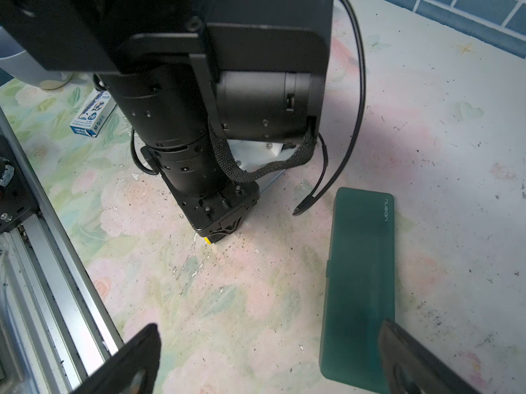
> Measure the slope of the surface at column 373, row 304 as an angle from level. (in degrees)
About 2 deg
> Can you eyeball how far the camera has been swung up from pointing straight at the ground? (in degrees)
About 26 deg
